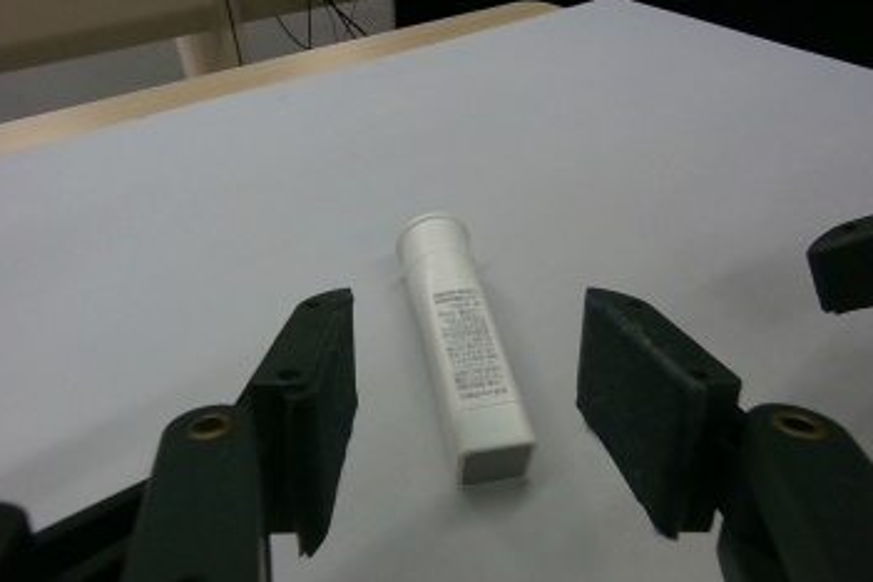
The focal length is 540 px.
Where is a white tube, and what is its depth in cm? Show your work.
Location: (463, 351)
Edges: (428, 358), (497, 340)
Span in pixels = √((497 − 428)² + (358 − 340)²) = 71 px
Real span ≈ 2.0 cm
Distance = focal length × real span / span in pixels = 540 × 2.0 / 71 = 15.2 cm
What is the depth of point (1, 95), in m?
1.809
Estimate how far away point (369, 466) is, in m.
0.148
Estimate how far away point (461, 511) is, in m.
0.139
